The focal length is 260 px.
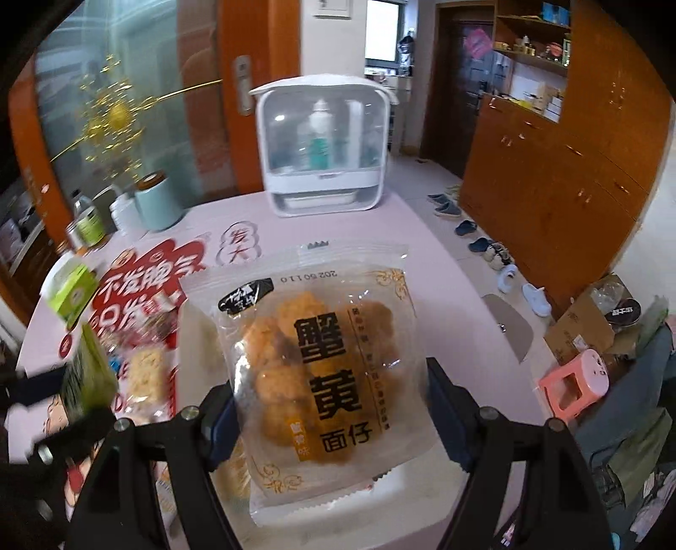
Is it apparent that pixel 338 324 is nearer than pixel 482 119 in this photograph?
Yes

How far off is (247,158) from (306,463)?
0.69 m

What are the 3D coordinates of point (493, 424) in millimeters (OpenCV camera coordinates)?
(48, 41, 62)

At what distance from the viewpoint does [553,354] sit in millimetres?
1080

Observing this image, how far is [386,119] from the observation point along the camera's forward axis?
1.347 ft

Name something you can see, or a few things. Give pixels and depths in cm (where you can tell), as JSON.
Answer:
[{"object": "dark door", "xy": [456, 85], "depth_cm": 191.6}, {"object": "frosted glass panel", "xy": [123, 105]}]

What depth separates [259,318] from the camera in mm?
92

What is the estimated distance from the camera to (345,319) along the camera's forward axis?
9.5 cm

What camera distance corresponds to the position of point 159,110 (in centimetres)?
40.5

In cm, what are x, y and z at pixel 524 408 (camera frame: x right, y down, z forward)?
(27.1, 17.1, 27.6)

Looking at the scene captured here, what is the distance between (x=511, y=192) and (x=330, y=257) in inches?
74.69

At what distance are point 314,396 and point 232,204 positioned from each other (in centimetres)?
63.1

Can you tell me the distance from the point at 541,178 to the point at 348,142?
4.832 feet

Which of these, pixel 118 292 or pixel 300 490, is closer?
pixel 300 490

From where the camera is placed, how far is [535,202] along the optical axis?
1232 millimetres

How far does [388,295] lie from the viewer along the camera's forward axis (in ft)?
0.34

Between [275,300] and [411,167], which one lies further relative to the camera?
[411,167]

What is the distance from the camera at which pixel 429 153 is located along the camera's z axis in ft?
9.09
